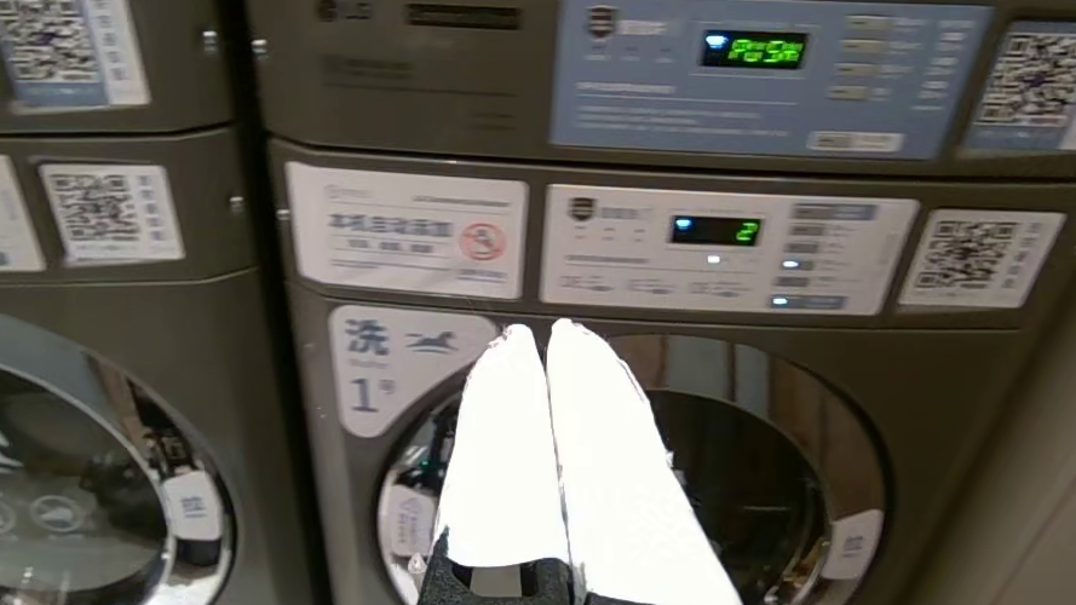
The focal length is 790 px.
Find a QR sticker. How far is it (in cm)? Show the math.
Pixel: (1042, 69)
Endpoints: (1039, 126), (1043, 32)
Span in the image = sqrt((1043 - 1039)^2 + (126 - 32)^2) = 94 px
Physical span ≈ 6.5 cm
Distance from the camera = focal length * physical span / span in the image = 790 * 6.5 / 94 = 54.6 cm
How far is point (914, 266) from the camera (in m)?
0.63
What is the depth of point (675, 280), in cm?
64.5
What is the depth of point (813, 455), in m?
0.77
